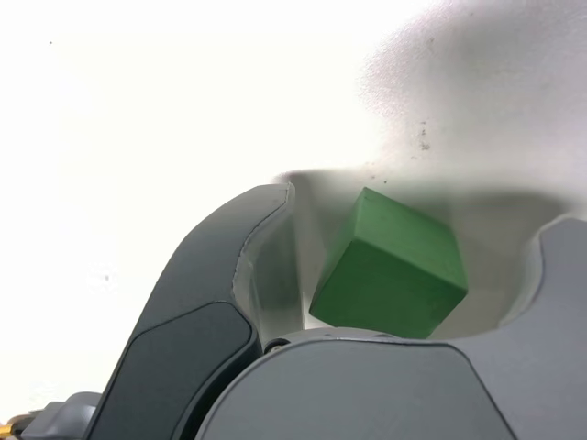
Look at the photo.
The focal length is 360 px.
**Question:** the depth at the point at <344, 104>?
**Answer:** The camera is 5.2 in from the point at <344, 104>.

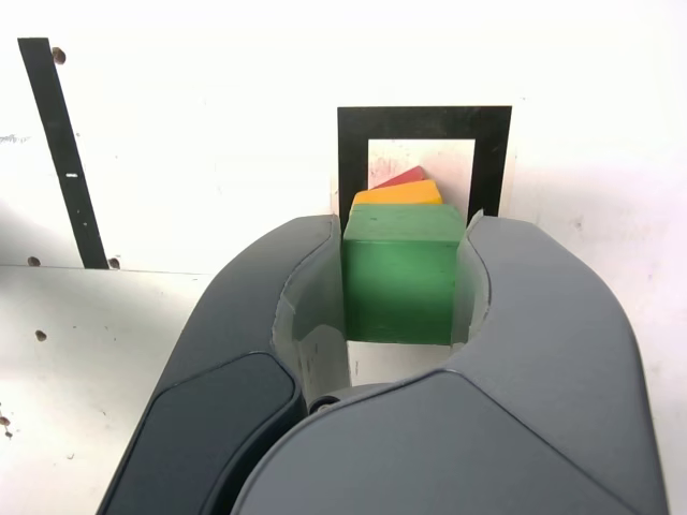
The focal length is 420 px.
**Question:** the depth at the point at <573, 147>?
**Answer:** The camera is 9.2 in from the point at <573, 147>.

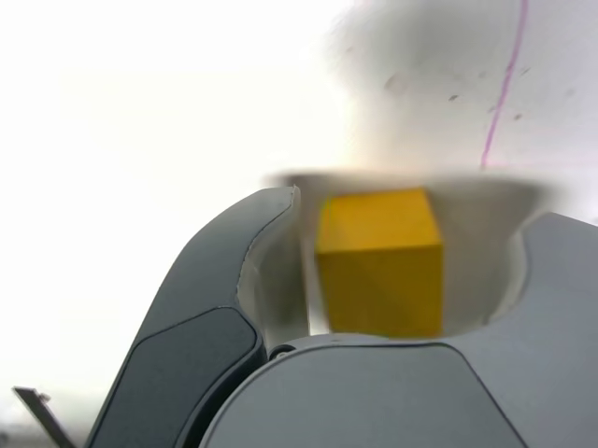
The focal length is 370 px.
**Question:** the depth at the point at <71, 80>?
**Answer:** The camera is 5.7 in from the point at <71, 80>.

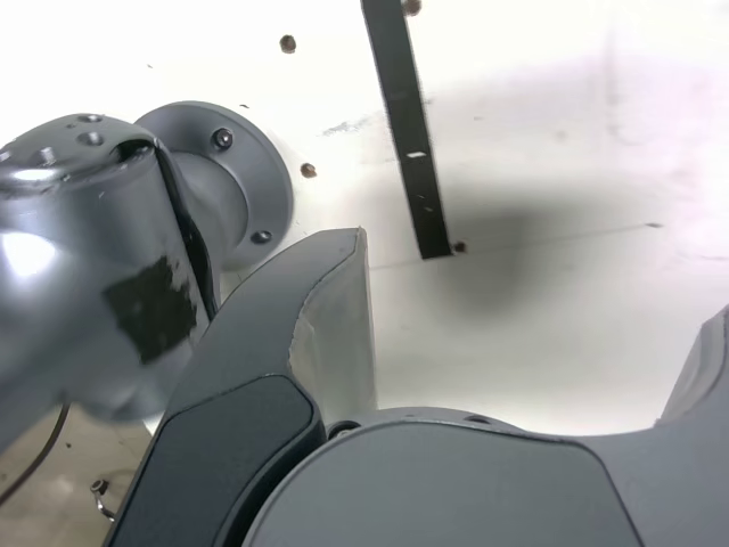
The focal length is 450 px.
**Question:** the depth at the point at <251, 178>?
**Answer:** The camera is 9.7 in from the point at <251, 178>.

